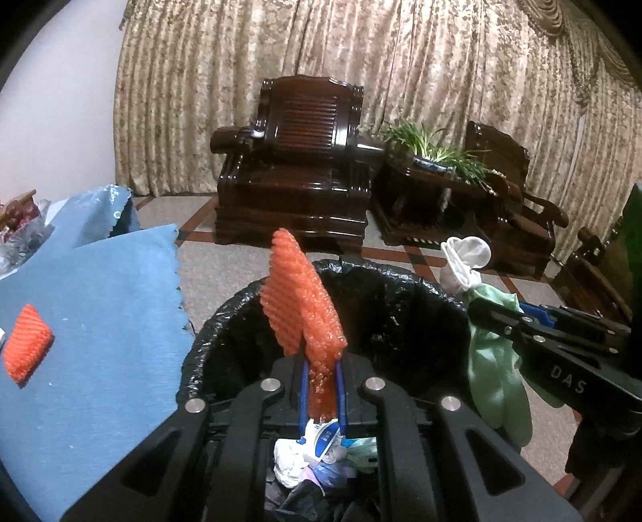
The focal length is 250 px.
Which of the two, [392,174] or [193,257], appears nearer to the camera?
[193,257]

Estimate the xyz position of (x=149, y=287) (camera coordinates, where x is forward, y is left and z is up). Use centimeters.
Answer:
(28.7, 24.3, -2.0)

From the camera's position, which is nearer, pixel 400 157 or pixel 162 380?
pixel 162 380

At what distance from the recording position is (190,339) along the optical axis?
243mm

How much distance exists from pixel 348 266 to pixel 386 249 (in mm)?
1173

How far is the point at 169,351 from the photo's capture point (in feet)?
0.722

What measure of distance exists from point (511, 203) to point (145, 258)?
68.76 inches

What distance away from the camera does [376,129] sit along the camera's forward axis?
1.548 metres

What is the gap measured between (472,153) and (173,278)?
195.3 cm

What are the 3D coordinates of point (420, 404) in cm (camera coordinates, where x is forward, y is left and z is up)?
(7.0, -3.4, -4.5)

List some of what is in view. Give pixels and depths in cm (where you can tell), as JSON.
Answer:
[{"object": "crumpled orange foam fruit net", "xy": [301, 308]}, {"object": "black-lined round trash bin", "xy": [401, 305], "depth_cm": 31.6}, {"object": "blue-covered bench", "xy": [112, 321], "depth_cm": 22.7}]

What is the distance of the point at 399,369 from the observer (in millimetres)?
345

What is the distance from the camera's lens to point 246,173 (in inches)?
46.06

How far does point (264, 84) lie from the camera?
1.269 meters

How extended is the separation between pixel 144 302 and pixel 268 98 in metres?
1.625

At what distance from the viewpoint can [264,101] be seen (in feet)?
4.381

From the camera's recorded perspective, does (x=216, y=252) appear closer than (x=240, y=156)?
No

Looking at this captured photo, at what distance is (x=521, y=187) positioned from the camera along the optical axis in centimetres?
154.2
